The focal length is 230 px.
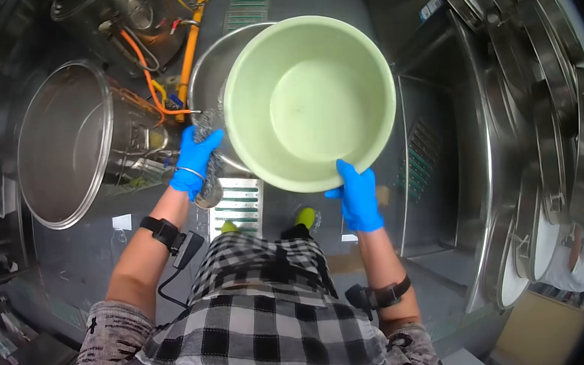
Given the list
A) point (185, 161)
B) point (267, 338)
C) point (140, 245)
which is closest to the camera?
point (267, 338)

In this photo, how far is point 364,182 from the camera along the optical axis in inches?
13.61

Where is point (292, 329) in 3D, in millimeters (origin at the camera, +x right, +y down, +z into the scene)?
(5, 149, 203)

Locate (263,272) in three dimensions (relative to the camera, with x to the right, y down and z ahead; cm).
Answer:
(-5.0, 17.1, 41.3)

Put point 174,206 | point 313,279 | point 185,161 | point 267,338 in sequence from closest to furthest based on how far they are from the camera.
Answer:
point 267,338
point 174,206
point 185,161
point 313,279

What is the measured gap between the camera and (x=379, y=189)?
1.339 m

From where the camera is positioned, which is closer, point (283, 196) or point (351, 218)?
point (351, 218)

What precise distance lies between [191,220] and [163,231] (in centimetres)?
94.8

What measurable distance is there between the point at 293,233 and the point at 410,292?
84.6cm

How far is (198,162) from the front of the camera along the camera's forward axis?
383 millimetres

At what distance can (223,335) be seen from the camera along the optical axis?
17.2 cm

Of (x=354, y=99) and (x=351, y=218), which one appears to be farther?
(x=354, y=99)

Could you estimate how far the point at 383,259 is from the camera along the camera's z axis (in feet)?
1.067

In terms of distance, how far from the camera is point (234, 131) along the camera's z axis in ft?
1.452

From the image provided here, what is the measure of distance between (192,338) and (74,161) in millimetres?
1045

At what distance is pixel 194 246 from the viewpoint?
353mm

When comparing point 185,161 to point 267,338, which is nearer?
point 267,338

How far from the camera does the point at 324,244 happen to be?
1.271 meters

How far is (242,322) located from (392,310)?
0.793 ft

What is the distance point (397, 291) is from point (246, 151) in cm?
37.3

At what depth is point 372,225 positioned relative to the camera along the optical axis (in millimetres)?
326

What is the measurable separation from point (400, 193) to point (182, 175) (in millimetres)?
1338

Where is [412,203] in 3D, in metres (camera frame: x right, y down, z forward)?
(0.811, 0.142, 1.398)
